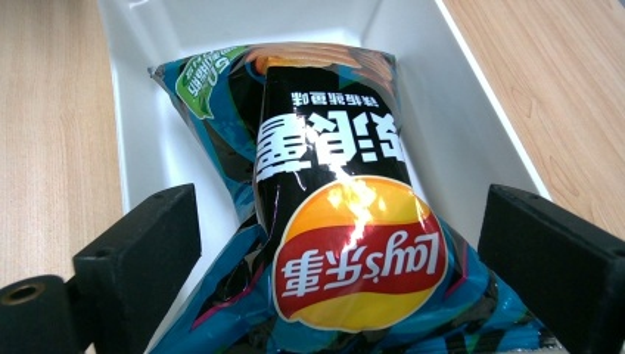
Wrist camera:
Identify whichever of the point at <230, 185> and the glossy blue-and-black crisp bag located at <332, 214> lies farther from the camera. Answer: The point at <230, 185>.
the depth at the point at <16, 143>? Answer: 8.4 inches.
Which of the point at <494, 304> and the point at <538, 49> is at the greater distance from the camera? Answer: The point at <538, 49>.
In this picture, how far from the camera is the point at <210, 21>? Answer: 9.1 inches.
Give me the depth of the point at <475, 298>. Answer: 4.5 inches.
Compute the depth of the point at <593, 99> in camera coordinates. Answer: 11.4 inches.
